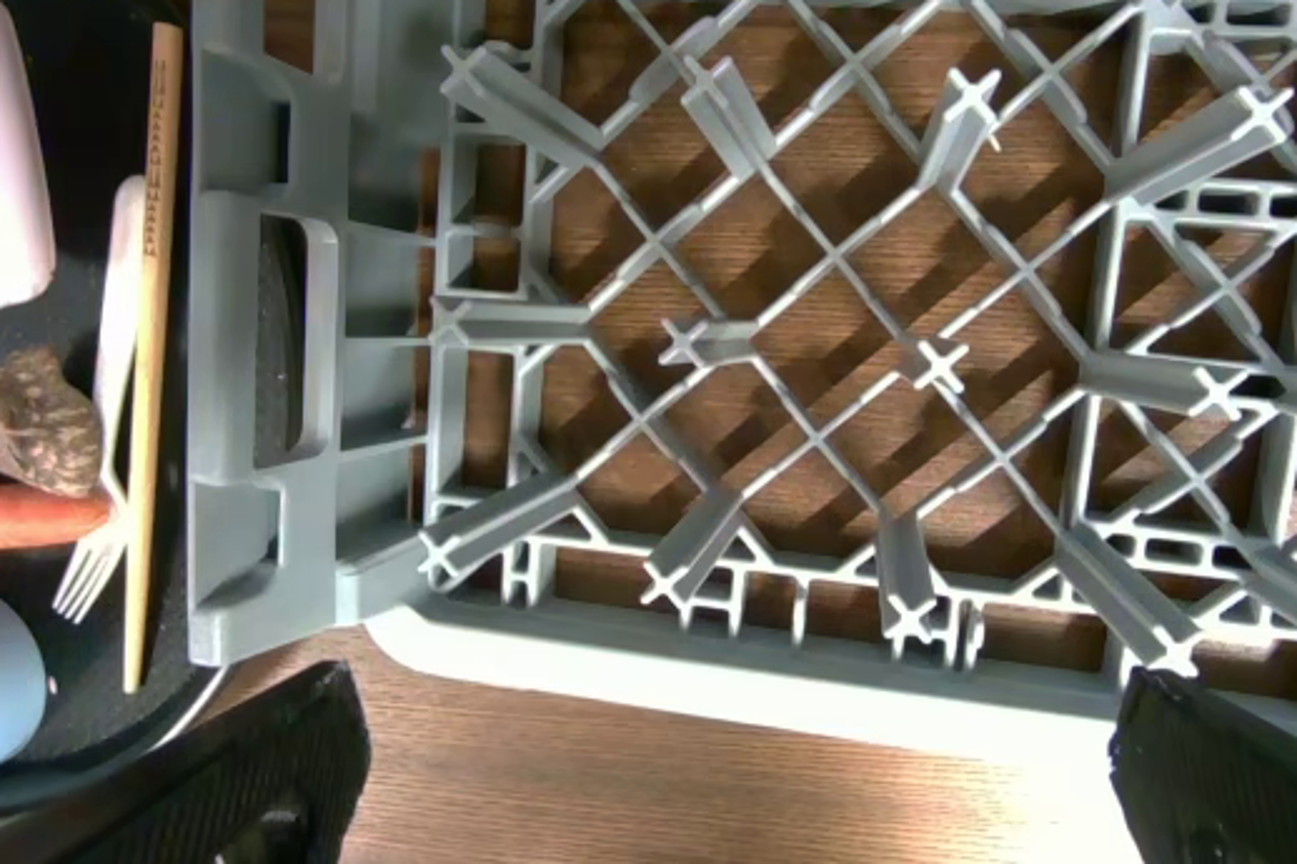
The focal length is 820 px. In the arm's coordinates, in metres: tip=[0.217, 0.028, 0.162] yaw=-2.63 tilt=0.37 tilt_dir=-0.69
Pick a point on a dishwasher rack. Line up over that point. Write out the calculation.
Dishwasher rack: pixel (774, 339)
Going straight down, the gripper lands at: (817, 476)
Offset right in the picture ≈ -0.014 m
Offset up in the picture ≈ 0.045 m
Picture right, in the arm's axes = (cos(yaw), sin(yaw)) = (cos(-2.63), sin(-2.63)) = (-0.872, -0.490)
Picture up, in the arm's axes = (-sin(yaw), cos(yaw)) = (0.490, -0.872)
Move = offset right · picture right + offset up · picture up = -0.014 · (-0.872, -0.490) + 0.045 · (0.490, -0.872) = (0.034, -0.032) m
New position = tip + move = (0.217, 0.028) + (0.034, -0.032) = (0.251, -0.004) m
Length of the move = √(0.034² + (-0.032)²) = 0.047 m
Lined up already (within 0.02 m)? 0.047 ≥ 0.02, so no
